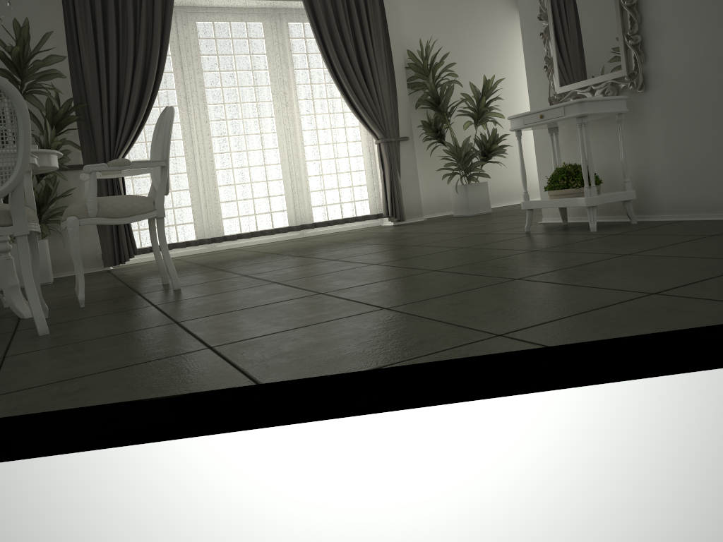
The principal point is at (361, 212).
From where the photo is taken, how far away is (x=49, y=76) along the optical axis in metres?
4.76

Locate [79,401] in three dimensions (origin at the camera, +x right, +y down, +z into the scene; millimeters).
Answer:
(-674, 454, 1489)

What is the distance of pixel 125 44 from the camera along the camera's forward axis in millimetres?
5632

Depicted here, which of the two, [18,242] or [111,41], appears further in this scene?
[111,41]

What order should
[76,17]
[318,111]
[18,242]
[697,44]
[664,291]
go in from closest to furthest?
[664,291]
[18,242]
[697,44]
[76,17]
[318,111]

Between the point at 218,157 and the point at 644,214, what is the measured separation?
153 inches

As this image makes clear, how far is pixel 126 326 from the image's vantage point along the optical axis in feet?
8.13

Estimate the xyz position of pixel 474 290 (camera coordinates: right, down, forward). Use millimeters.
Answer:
(417, 290, 2306)

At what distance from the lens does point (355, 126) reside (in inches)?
265

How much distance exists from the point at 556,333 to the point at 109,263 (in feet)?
15.7

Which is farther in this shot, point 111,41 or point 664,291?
point 111,41

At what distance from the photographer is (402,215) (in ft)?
22.3

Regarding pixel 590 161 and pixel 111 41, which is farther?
pixel 111 41

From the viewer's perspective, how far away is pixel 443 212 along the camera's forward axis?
7.68 m

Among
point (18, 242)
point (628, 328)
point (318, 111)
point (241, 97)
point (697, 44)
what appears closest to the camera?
point (628, 328)

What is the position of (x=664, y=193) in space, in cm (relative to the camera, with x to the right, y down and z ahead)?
(189, -12, 389)

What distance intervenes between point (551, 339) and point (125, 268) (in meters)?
4.81

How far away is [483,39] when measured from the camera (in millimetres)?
8027

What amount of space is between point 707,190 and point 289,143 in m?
3.95

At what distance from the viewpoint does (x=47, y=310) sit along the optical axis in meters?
2.98

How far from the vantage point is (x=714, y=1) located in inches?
136

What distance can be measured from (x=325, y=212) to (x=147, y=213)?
3.23 metres

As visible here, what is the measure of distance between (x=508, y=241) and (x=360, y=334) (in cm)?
218
